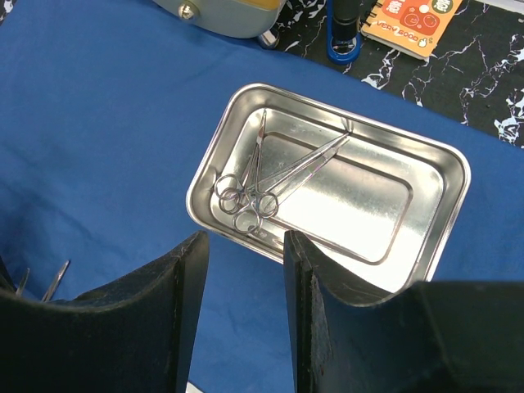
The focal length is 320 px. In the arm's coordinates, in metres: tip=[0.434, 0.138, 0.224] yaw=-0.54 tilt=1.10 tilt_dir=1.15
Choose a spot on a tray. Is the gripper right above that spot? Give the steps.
Tray: at (379, 209)
Spot straight below the gripper: (292, 252)
Offset right in the picture: about 0.090 m
Offset up in the picture: about 0.042 m
Picture right, in the arm's axes = (cos(yaw), sin(yaw)) = (cos(-0.54), sin(-0.54)) = (0.858, -0.514)
Picture up, in the arm's axes = (-sin(yaw), cos(yaw)) = (0.514, 0.858)
Move = offset right * picture right + offset up * picture up = 0.090 * (0.858, -0.514) + 0.042 * (0.514, 0.858) = (0.099, -0.010) m
New position = tip + move = (0.434, 0.138) + (0.099, -0.010) = (0.533, 0.128) m
Distance to move = sqrt(0.099^2 + (-0.010)^2) = 0.100 m
Lined up (within 0.02 m)? 0.100 >= 0.02, so no
